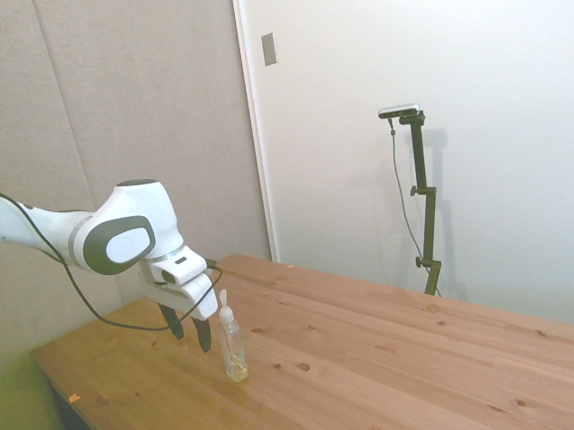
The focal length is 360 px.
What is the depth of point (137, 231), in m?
0.559
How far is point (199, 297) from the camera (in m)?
0.614
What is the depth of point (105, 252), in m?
0.525
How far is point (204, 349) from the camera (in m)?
0.691
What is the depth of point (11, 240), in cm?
53.3
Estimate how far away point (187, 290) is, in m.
0.606
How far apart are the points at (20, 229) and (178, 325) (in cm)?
34.5
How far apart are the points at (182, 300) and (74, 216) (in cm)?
23.0
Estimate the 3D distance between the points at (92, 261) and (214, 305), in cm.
21.5
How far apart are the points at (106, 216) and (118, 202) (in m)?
0.033
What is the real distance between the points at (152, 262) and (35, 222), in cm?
18.5
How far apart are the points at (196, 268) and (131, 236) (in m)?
0.123
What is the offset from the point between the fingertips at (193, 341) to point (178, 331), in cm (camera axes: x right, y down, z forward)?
-3.6, -1.5, 1.7
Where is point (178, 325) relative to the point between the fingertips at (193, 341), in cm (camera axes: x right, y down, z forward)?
-3.5, -2.8, 1.8
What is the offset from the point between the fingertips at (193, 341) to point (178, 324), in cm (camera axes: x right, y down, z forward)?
-3.5, -2.9, 1.8
